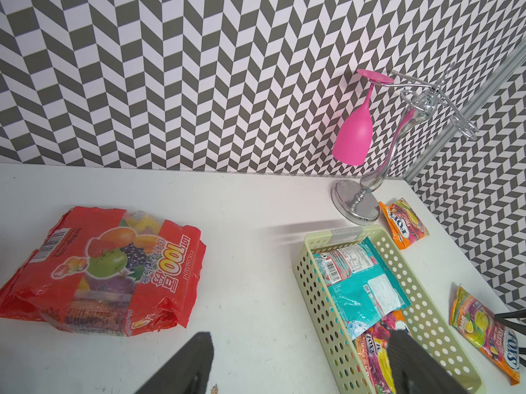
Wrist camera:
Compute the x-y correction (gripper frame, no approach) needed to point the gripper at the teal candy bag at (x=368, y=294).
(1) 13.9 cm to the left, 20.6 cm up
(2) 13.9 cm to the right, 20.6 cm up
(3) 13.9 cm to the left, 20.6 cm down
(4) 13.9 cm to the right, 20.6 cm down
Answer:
(4)
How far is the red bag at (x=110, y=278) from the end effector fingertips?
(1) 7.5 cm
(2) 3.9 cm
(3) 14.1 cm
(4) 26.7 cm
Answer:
(4)
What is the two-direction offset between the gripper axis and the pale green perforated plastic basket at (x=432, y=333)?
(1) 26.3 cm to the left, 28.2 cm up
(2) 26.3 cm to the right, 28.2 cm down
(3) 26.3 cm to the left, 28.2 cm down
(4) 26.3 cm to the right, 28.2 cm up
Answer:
(2)
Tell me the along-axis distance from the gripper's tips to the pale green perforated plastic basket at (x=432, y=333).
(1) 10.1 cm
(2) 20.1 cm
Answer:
(2)
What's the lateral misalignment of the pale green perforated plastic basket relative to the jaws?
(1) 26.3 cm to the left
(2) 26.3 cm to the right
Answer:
(2)
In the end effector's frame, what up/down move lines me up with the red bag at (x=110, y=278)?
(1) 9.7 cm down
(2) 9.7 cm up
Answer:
(1)
